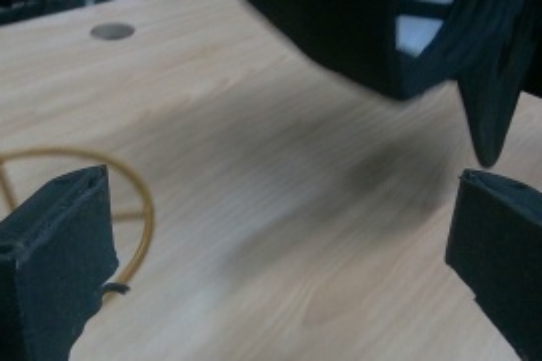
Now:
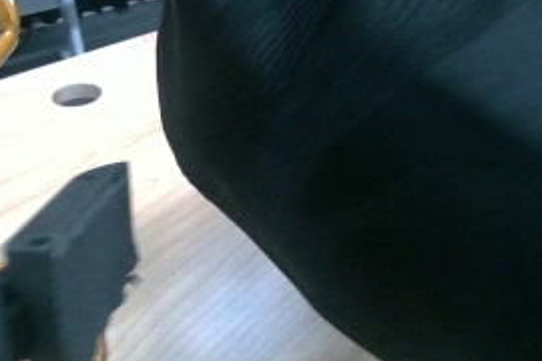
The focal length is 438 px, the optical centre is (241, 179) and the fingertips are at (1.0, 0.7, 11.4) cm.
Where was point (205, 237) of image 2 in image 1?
[231, 139]
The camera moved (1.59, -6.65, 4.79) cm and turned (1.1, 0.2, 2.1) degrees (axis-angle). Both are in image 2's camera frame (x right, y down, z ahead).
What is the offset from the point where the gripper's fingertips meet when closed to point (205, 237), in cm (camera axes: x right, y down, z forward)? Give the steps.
In image 1: (231, 139)
Lens distortion: small
Corrected for the turn = (231, 139) rotated by (-1.1, -0.2, -2.1) degrees = (228, 148)
Disparity in y = 148 − 237 = -89 px
Pixels from centre = 148 − 179 = -31 px
Depth = (focal length × move down − pixels from centre × move ahead) / disparity = (438 × (-6.65) − (-31) × 4.79) / (-89) = (-2912.7 − (-148.49)) / (-89) = -2764.21 / (-89) = 31.1 cm
Right of the camera = (x − centre x) × depth / focal length = (205 − 241) × 31.1 / 438 = -2.6 cm
Down from the camera = (y − centre y) × depth / focal length = (237 − 179) × 31.1 / 438 = 4.1 cm
Offset = (right, down, depth) − fingertips = (-2.6, 4.1, 31.1) − (1.0, 0.7, 11.4) = (-3.6, 3.4, 19.7) cm
Between the fingers? no
